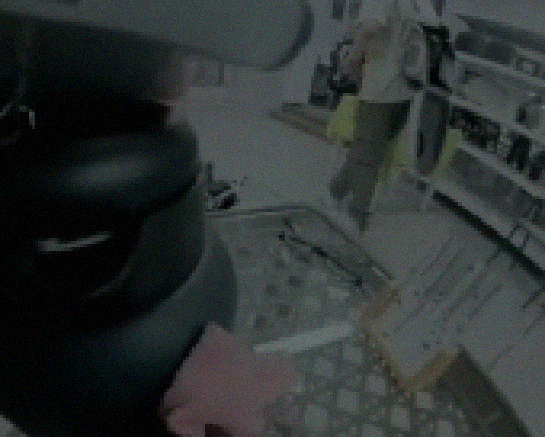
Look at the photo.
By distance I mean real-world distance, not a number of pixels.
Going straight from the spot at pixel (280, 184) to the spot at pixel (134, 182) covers 2.4 m.
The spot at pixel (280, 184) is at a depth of 2.4 m.
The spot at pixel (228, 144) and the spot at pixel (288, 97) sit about 2.6 m from each other.
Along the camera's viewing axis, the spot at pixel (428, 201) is 2.6 m out.
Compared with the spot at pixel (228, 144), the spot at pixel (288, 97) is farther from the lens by 2.0 m.
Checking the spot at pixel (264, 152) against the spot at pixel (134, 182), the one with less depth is the spot at pixel (134, 182).
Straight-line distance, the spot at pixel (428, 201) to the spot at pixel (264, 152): 1.7 m.
